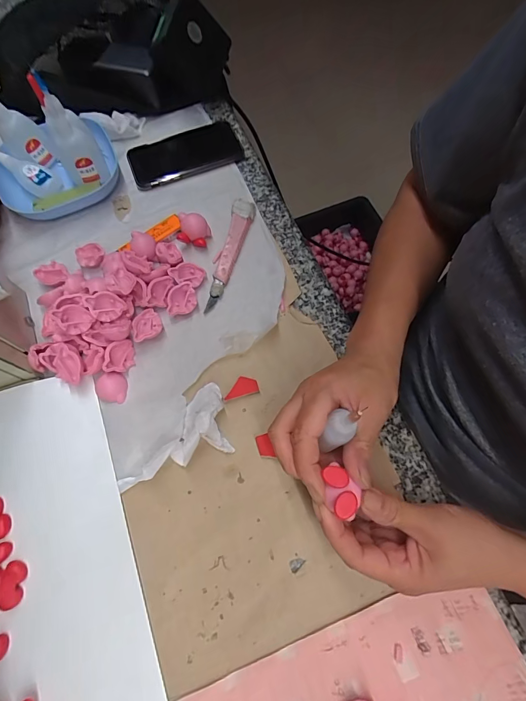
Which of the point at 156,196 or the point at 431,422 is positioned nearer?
the point at 431,422

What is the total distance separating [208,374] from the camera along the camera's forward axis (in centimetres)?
34.6

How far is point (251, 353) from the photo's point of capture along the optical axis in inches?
13.76

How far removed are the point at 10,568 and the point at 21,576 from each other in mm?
10

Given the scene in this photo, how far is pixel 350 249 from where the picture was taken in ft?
3.898

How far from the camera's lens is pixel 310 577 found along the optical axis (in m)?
0.283

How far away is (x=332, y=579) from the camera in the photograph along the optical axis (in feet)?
0.924

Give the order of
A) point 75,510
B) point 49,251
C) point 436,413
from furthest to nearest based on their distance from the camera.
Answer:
point 49,251, point 436,413, point 75,510

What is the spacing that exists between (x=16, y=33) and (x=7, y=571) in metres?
0.662

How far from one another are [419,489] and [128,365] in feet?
0.949

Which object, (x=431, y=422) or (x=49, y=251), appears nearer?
(x=431, y=422)

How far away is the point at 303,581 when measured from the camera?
28.1 cm

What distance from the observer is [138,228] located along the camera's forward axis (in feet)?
1.388

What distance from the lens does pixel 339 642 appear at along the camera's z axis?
266 millimetres

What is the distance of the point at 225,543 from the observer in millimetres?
294

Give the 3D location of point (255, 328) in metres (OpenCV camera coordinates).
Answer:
(-0.008, -0.022, 0.358)

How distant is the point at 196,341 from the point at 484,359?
9.91 inches

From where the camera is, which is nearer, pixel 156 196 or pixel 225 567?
pixel 225 567

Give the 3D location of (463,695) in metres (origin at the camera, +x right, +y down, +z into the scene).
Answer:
(0.144, 0.247, 0.255)

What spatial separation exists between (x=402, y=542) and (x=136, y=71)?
58.0 centimetres

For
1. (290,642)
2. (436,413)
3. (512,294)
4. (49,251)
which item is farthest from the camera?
(49,251)

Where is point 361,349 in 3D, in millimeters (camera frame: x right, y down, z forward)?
(83, -1, 300)

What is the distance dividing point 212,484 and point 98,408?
0.131m
